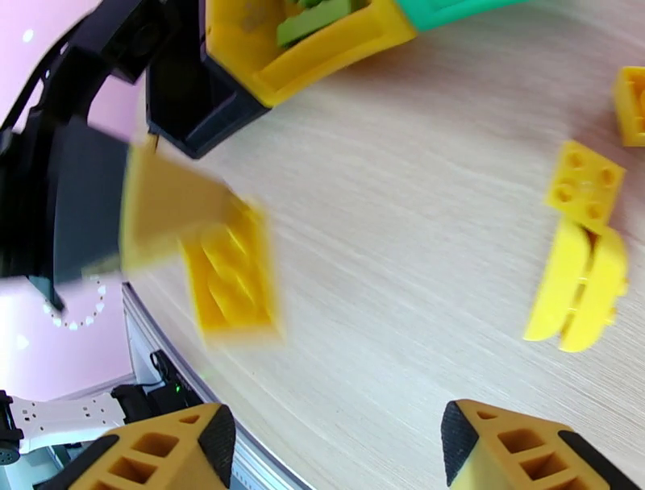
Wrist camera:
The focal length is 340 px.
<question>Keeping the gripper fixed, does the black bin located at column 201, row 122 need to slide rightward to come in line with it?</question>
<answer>Yes.</answer>
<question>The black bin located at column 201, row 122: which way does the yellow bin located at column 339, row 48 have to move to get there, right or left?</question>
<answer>Left.</answer>
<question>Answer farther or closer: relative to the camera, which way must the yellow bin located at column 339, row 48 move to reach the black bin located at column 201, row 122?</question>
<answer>Farther.</answer>
